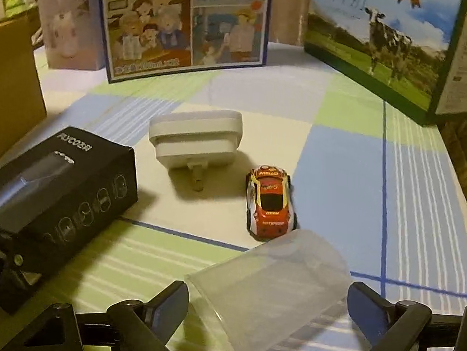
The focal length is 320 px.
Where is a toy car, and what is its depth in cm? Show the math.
Location: (272, 216)
Edge pixels: (247, 202), (291, 201)
Span in pixels = √((291 - 247)² + (202 - 201)²) = 44 px
Physical span ≈ 2.8 cm
Depth = focal length · physical span / span in pixels = 320 · 2.8 / 44 = 20.4 cm
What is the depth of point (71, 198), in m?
0.159
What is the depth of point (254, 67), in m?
0.425
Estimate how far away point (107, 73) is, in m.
0.360
